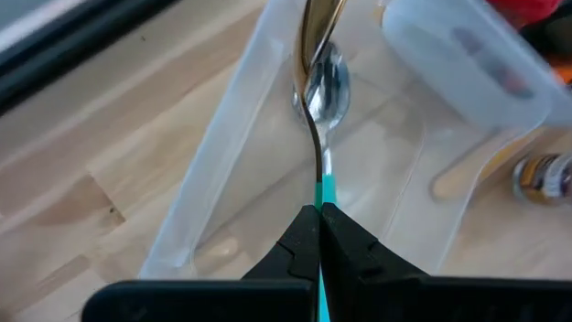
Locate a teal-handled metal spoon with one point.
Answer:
(318, 98)

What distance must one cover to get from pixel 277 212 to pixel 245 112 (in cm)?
7.1

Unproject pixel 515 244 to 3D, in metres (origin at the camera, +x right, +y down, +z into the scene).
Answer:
(0.177, 0.065, 0.224)

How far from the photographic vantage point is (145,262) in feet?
0.632

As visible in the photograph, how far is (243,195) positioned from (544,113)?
18.2 centimetres

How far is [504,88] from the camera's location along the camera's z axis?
16.4cm

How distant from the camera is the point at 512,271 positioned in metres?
0.223

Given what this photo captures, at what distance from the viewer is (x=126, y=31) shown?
0.629ft

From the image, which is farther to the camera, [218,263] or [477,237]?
[477,237]

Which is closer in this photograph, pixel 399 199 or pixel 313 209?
pixel 313 209

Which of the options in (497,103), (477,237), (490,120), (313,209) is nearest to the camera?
(313,209)

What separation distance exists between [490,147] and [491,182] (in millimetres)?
27

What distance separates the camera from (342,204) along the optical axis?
208mm

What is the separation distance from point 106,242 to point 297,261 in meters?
0.175

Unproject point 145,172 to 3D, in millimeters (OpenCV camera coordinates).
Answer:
(-91, 8, 193)

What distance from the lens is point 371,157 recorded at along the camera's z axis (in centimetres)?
21.1

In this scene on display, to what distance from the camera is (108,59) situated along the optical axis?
19.1cm

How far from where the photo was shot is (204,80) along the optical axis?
0.650ft
